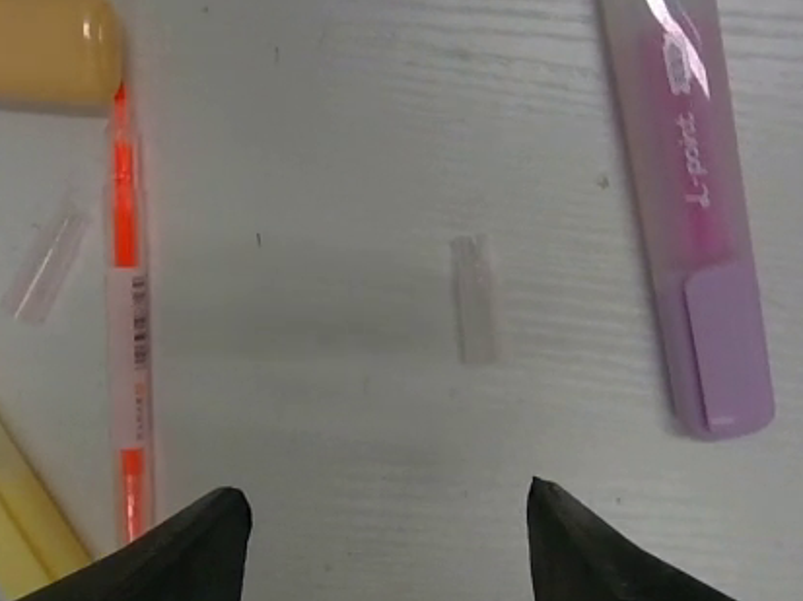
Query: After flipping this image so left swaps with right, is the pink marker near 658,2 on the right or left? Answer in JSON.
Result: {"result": "left"}
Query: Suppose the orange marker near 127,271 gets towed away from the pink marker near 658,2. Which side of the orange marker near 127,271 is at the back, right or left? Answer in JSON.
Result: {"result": "right"}
